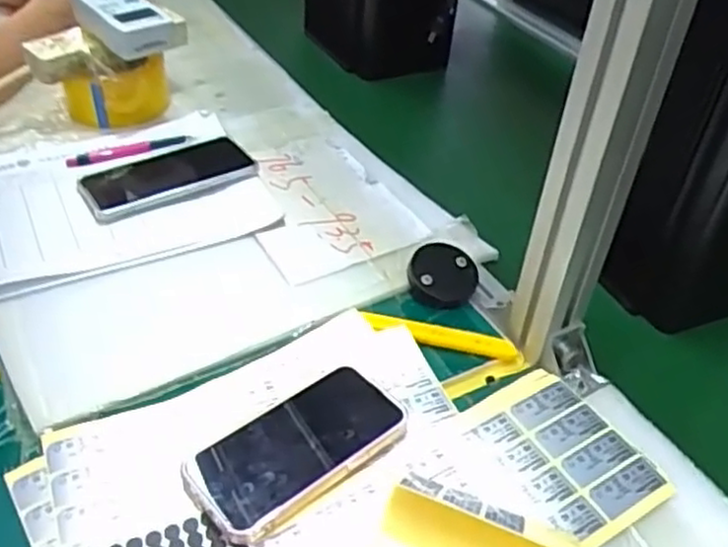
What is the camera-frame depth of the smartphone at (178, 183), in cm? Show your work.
Opposite edges: (85, 203), (248, 154)
Physical size parallel to the image plane: about 16.9 cm
Apparent size = sqrt((248 - 85)^2 + (203 - 154)^2) = 170 px
Focal length: about 740 px
Distance from the camera = focal length * physical size / apparent size = 740 * 16.9 / 170 = 73.6 cm
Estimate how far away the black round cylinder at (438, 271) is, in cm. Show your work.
Opposite edges: (407, 275), (478, 275)
Physical size parallel to the image plane: about 6.2 cm
Apparent size = 478 - 407 = 71 px
Distance from the camera = focal length * physical size / apparent size = 740 * 6.2 / 71 = 64.6 cm
